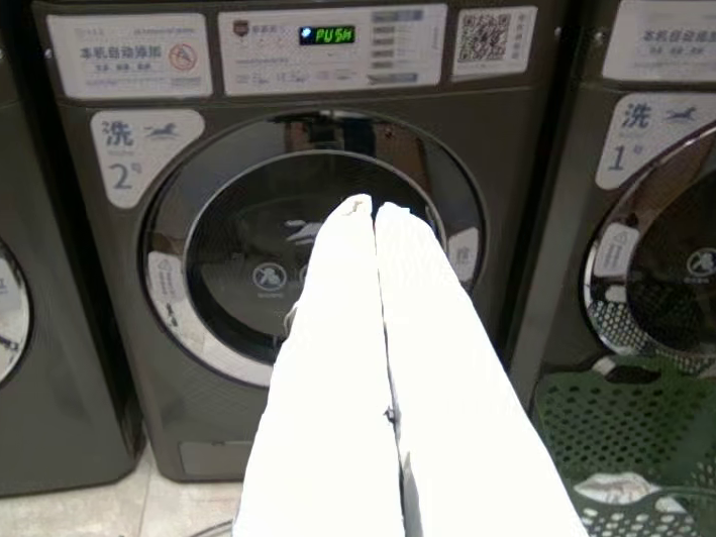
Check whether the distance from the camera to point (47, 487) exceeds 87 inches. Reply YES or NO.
NO.
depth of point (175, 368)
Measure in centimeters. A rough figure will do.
114 centimeters.
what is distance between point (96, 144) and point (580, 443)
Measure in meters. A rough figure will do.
1.06 meters.
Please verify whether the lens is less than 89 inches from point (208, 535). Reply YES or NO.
YES.
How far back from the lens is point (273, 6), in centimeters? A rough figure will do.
78 centimeters.
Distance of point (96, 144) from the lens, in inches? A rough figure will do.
34 inches.
